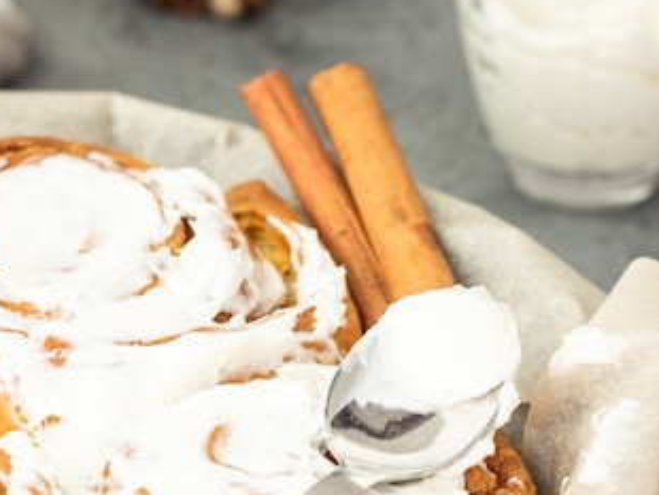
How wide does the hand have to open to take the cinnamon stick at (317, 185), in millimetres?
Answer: around 12 mm
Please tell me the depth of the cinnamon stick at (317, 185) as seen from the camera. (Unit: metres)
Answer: around 0.784 m
